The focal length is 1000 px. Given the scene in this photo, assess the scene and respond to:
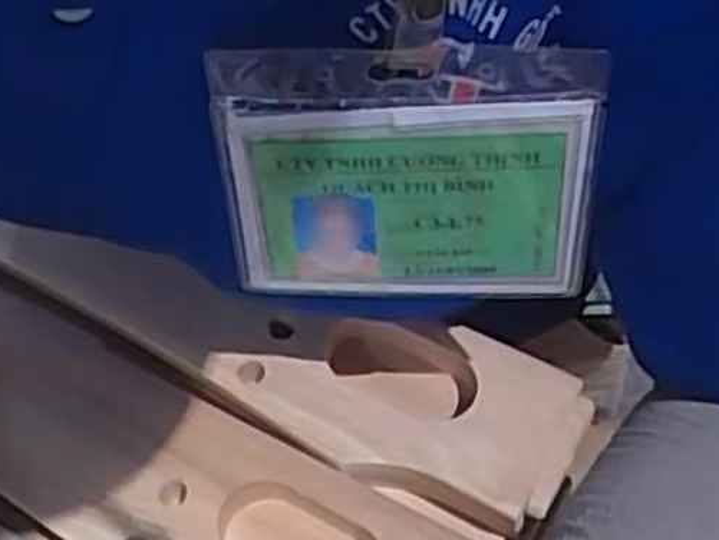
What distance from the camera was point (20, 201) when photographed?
13.16 inches

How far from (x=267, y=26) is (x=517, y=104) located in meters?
0.067

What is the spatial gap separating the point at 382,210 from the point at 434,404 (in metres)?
0.129

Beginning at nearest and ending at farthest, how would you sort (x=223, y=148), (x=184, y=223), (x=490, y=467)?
(x=223, y=148) → (x=184, y=223) → (x=490, y=467)

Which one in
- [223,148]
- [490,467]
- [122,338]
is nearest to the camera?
[223,148]

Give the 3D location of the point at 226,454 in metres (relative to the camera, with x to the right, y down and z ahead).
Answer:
(-0.047, 0.066, 0.355)

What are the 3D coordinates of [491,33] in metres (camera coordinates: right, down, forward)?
(0.032, -0.058, 0.246)

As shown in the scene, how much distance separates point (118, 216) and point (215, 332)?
7.4cm

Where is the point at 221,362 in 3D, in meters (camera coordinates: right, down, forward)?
(-0.052, 0.035, 0.375)

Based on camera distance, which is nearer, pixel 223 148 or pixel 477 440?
pixel 223 148

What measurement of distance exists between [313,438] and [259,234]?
99 millimetres

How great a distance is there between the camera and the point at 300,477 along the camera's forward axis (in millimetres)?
350

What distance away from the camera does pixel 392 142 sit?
26.6cm

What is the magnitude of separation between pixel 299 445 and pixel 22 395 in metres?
0.105

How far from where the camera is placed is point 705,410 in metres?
0.332

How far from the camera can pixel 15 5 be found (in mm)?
263

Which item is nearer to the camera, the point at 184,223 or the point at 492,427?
the point at 184,223

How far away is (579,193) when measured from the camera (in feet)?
0.907

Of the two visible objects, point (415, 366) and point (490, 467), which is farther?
point (415, 366)

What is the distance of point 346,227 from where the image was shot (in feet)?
0.938

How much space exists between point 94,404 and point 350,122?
0.555 ft

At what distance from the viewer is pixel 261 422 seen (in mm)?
363

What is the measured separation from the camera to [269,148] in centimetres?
27.0
